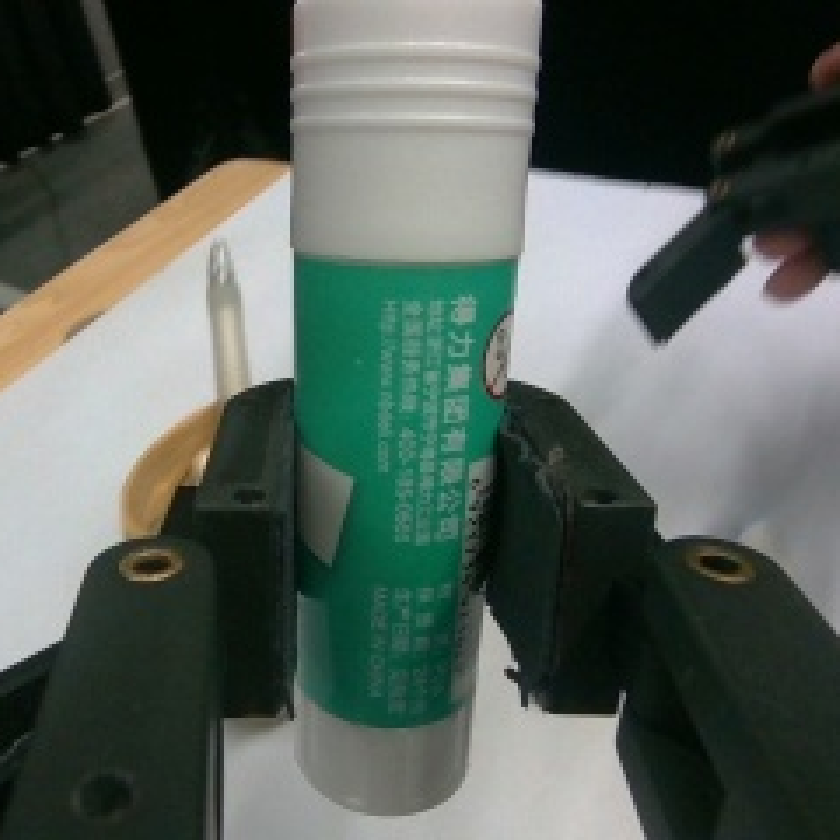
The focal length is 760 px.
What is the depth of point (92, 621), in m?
0.06
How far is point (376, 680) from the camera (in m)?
0.10
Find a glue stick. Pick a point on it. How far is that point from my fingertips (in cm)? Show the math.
Where the fingertips would meet: pixel (383, 472), depth: about 11.4 cm
Glue stick: pixel (414, 68), depth: about 7.5 cm
Ahead = object depth - fingertip depth = 7.5 - 11.4 = -3.9 cm
Right of the fingertips: about 0.0 cm
Down from the fingertips: about -4.3 cm
Straight-line distance = sqrt(ahead^2 + right^2 + down^2) = sqrt((-3.9)^2 + 0.0^2 + (-4.3)^2) = 5.8 cm
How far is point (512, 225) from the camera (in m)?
0.09
